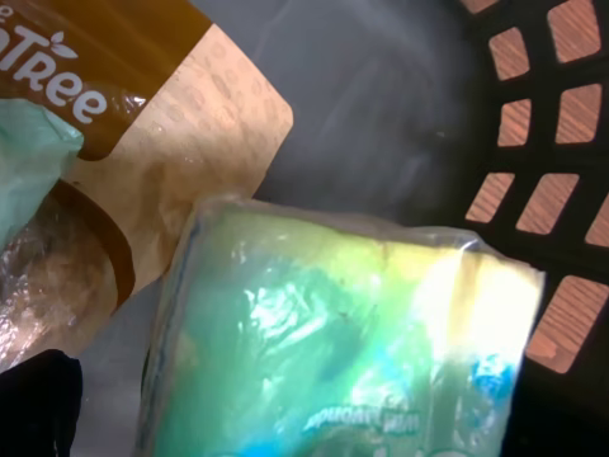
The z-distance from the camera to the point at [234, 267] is 0.044 m.
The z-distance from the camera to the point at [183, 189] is 0.123 m.
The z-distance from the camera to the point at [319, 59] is 0.157 m.
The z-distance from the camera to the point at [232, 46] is 0.139 m.
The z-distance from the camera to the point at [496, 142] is 0.163 m.
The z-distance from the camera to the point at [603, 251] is 0.116 m.
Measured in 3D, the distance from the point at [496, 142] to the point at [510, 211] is 0.031 m.
